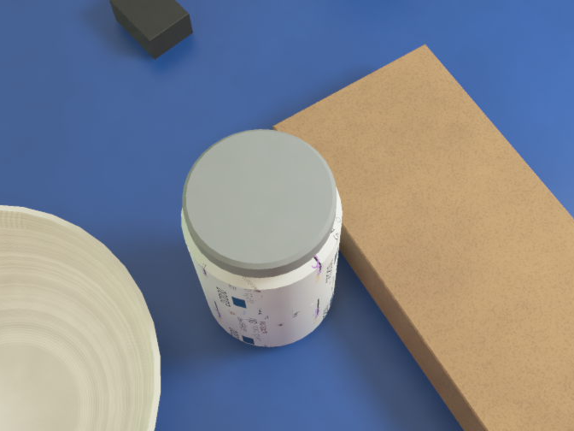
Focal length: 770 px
d(the spot at pixel (70, 152), the jar @ (263, 234)):
22 cm
3D dist the spot at pixel (73, 280) to the spot at pixel (181, 178):
10 cm
the spot at pixel (309, 166) z distance from camera:
35 cm
deeper of the spot at pixel (323, 295) and the jar @ (263, 234):
the spot at pixel (323, 295)
estimated depth of the spot at pixel (73, 280):
43 cm
Euclidean distance the spot at pixel (77, 61) to the spot at pixel (323, 295):
26 cm
